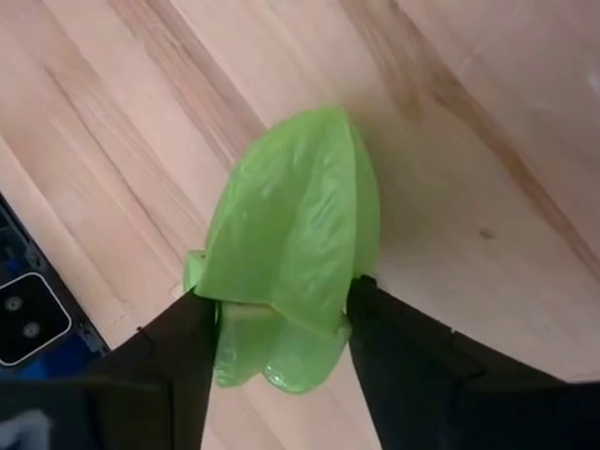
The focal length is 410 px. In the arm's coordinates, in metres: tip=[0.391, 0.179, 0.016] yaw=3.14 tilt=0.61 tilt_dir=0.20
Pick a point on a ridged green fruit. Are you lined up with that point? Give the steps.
Ridged green fruit: pixel (293, 244)
Spot straight below the gripper: (280, 296)
Error right in the image ≈ 0.005 m
Error up in the image ≈ 0.021 m
Image right, in the arm's axes = (cos(yaw), sin(yaw)) = (cos(3.14), sin(3.14)) = (-1.000, 0.002)
Image up, in the arm's axes = (-sin(yaw), cos(yaw)) = (-0.002, -1.000)
Move = error right × image right + error up × image up = 0.005 × (-1.000, 0.002) + 0.021 × (-0.002, -1.000) = (-0.005, -0.021) m
Goal = tip + move = (0.391, 0.179) + (-0.005, -0.021) = (0.386, 0.158) m
Length of the move = √((-0.005)² + (-0.021)²) = 0.022 m
Lined up (within 0.02 m)? 0.022 ≥ 0.02, so no
